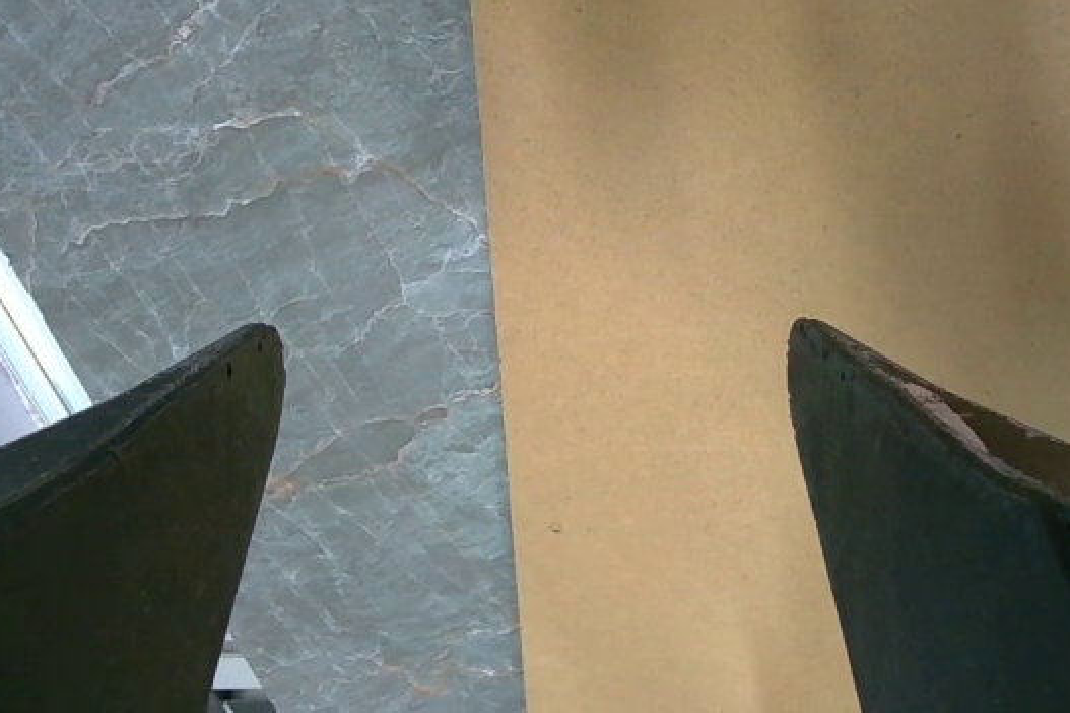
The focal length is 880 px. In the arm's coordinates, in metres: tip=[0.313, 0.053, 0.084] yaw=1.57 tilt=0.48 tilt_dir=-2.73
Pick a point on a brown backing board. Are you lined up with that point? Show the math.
Brown backing board: at (930, 1)
Going straight down, the gripper lands at: (591, 180)
Gap right in the image ≈ 0.070 m
Gap up in the image ≈ 0.046 m
Image right, in the arm's axes = (cos(yaw), sin(yaw)) = (cos(1.57), sin(1.57)) = (0.001, 1.000)
Image up, in the arm's axes = (-sin(yaw), cos(yaw)) = (-1.000, 0.001)
Move = gap right × image right + gap up × image up = 0.070 × (0.001, 1.000) + 0.046 × (-1.000, 0.001) = (-0.046, 0.070) m
New position = tip + move = (0.313, 0.053) + (-0.046, 0.070) = (0.267, 0.123) m
Distance to move = √((-0.046)² + 0.070²) = 0.084 m
Lined up (within 0.02 m)? 0.084 ≥ 0.02, so no
